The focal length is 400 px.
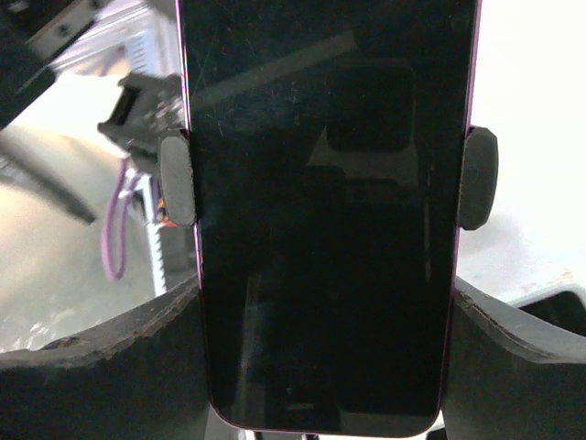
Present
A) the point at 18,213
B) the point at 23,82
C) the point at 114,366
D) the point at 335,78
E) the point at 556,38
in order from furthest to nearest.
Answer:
the point at 18,213, the point at 556,38, the point at 23,82, the point at 335,78, the point at 114,366

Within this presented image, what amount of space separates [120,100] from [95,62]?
11.77 inches

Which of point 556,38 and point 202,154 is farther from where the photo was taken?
point 556,38

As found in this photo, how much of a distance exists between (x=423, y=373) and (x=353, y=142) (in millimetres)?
65

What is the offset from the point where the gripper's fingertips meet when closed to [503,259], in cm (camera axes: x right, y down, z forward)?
(19.2, 2.1, 21.6)

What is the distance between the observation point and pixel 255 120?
0.097m

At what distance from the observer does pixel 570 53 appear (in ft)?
1.328

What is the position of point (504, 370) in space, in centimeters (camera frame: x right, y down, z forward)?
(4.2, 3.0, 7.4)

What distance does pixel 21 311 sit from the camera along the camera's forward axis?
50.1 centimetres

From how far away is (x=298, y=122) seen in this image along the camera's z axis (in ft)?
0.314

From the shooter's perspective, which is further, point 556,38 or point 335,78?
point 556,38

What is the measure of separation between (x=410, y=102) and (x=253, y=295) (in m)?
0.064

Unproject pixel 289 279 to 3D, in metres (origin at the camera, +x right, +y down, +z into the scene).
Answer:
(-0.001, 0.016, 0.105)

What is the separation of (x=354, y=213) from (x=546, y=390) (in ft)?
0.180

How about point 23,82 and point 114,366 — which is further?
point 23,82

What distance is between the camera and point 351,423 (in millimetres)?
113

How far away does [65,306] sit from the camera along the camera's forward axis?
1.591 ft

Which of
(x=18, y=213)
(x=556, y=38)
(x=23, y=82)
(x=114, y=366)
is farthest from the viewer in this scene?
(x=18, y=213)

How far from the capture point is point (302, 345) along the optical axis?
0.109m

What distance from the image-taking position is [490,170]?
0.310 ft

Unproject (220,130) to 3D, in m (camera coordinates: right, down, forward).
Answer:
(-0.018, -0.022, 0.099)

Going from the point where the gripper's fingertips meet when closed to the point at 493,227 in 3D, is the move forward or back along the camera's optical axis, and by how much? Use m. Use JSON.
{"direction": "forward", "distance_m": 0.227}

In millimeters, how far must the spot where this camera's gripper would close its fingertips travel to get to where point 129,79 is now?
309

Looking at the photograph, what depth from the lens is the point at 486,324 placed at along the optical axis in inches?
3.31

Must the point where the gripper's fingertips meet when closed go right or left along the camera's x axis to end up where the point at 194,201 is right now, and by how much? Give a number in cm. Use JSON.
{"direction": "left", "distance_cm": 3.7}

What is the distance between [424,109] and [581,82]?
42.6 centimetres
